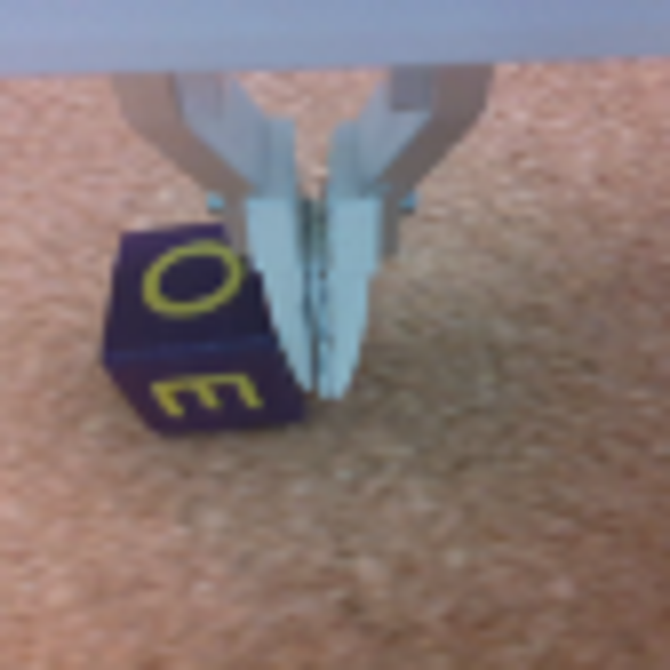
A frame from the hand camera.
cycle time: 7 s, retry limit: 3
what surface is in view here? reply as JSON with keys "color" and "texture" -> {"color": "brownish tan", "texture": "speckled"}
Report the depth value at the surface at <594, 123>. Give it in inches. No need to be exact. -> 9
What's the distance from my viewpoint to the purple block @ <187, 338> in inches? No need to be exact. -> 6
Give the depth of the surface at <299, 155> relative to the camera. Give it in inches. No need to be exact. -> 10
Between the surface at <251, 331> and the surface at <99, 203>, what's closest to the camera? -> surface at <251, 331>
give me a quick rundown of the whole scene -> A two-jaw metallic gripper reaches down from the top of the frame over a speckled brownish surface. Just left of the jaws is a dark purple cube with yellow letters on it, an O and an E on the visible faces. The rest of the surface looks empty.
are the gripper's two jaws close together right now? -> Yes, nearly closed.
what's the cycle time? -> 7 s
